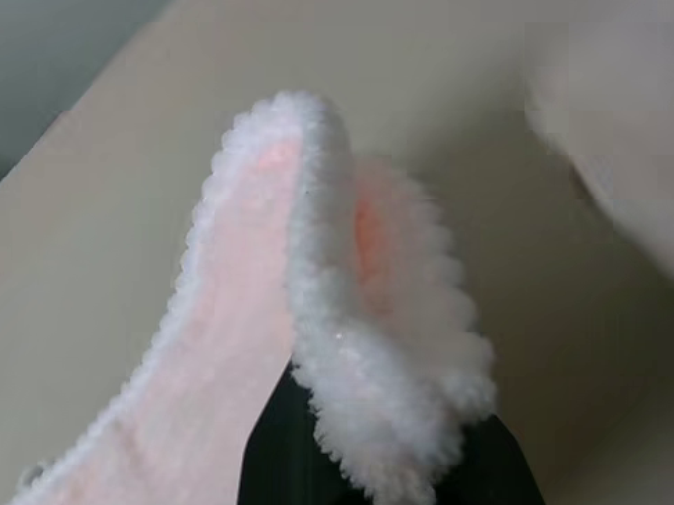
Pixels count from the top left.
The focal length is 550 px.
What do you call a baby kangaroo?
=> A joey
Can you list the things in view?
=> Pink fabric with white edging, black gripper fingers, pale surface, blurry whitish shape
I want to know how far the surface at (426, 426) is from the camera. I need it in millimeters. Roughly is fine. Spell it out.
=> sixty-one millimetres
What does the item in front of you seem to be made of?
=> It seems to be made of soft, fuzzy fabric.
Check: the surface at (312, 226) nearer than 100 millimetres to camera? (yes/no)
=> yes
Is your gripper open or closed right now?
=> Closed on the fabric
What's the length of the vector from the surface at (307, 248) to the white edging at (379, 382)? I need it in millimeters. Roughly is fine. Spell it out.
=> twenty-two millimetres
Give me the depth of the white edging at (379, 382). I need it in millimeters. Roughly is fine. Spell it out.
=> sixty-three millimetres
